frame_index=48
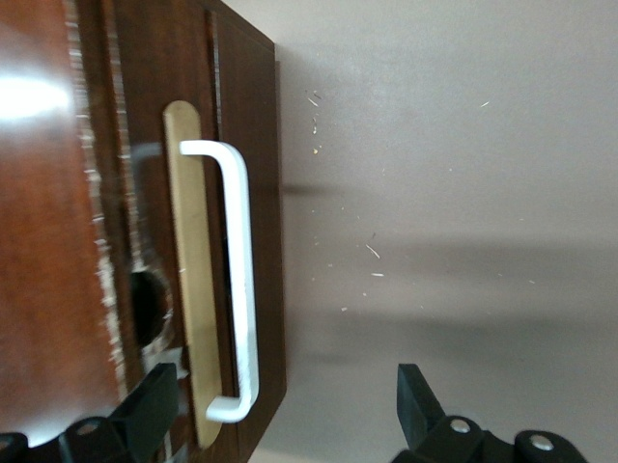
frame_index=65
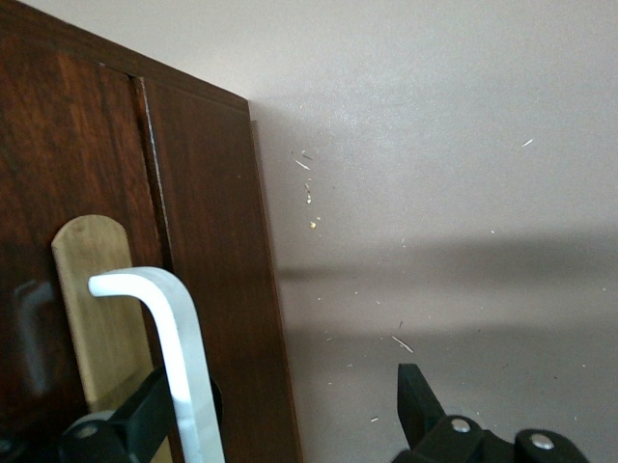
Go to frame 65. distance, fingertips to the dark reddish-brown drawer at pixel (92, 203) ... 11 centimeters
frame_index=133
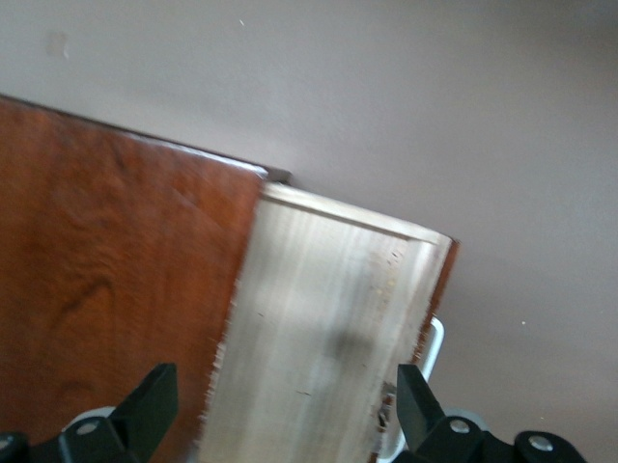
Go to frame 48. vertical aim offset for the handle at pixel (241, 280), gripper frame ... up by 3 centimeters
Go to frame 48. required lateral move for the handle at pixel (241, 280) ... left
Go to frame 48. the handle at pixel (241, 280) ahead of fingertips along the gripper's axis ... 4 centimeters
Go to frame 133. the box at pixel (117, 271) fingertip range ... 19 centimeters
